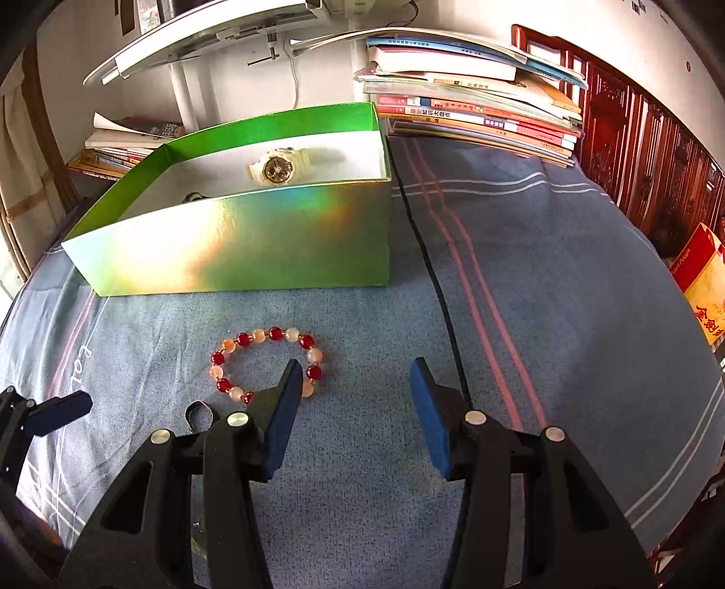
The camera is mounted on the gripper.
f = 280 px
- Quick one: depth of the shiny green open box at (254, 245), in inches? Tell me briefly.
- Close to 5.8 in.
- Distance between point (512, 187) and the shiny green open box at (254, 245) please
Give it in inches. Tell me briefly.
- Best guess: 10.0 in.
- Estimate the distance from the camera to point (560, 285). Give it in inches. Tell me briefly.
- Its depth is about 6.5 in.
- Which object has the greater depth, the cream watch at (277, 169) or the white lamp stand at (186, 91)? Tell me briefly.
- The white lamp stand is deeper.
- Give me the direct distance from the cream watch at (277, 169) to the white lamp stand at (186, 91). Give it in inches. Tell me briefly.
- About 14.9 in, straight-line.
- How far is point (502, 275) from me, looking through this camera, in inches? Tell me briefly.
- Around 6.9 in.
